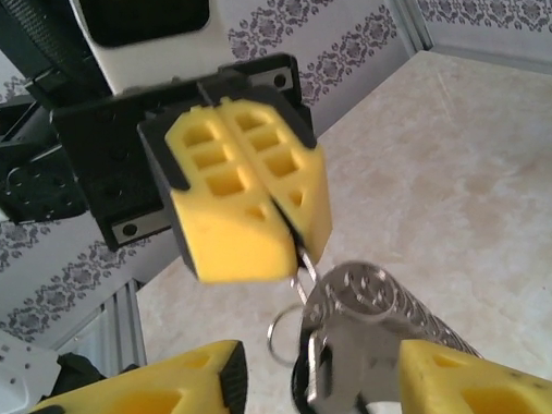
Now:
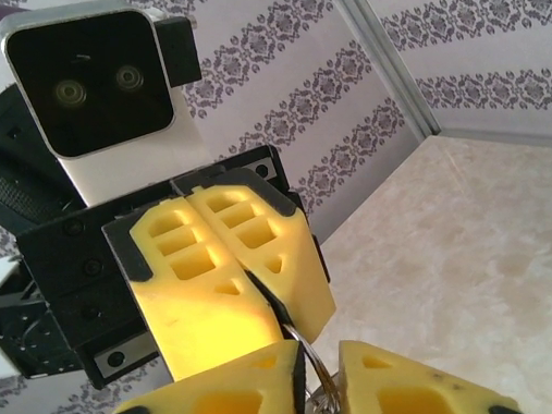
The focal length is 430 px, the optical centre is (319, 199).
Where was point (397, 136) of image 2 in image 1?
[388, 48]
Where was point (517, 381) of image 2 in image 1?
[465, 287]
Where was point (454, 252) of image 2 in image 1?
[427, 168]
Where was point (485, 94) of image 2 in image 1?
[481, 9]
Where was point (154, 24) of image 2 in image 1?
moved
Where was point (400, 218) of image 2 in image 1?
[380, 132]
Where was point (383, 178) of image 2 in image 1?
[369, 90]
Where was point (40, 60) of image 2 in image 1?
moved
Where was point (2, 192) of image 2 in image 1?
moved
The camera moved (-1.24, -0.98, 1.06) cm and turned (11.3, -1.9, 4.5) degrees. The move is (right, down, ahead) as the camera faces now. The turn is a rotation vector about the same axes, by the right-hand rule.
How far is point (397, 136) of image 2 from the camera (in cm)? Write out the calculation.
Same point in image 1: (388, 48)
Lens distortion: small
With the camera's turn undone = (388, 48) rotated by (-11.3, 1.9, -4.5) degrees = (391, 132)
Disparity in x = 391 - 397 = -6 px, too small to triangulate
Depth by eye: about 88.4 cm
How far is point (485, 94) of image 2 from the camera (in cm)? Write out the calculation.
Same point in image 1: (481, 9)
Lens distortion: small
With the camera's turn undone = (481, 9) rotated by (-11.3, 1.9, -4.5) degrees = (475, 90)
Disparity in x = 475 - 485 = -10 px
Pixels from centre = 475 - 319 = 156 px
Depth = (focal length * move right - pixels from centre * move ahead) / disparity = (430 * (-1.24) - 156 * 1.06) / (-10) = (-533.2 - 165.36) / (-10) = -698.56 / (-10) = 69.9 cm
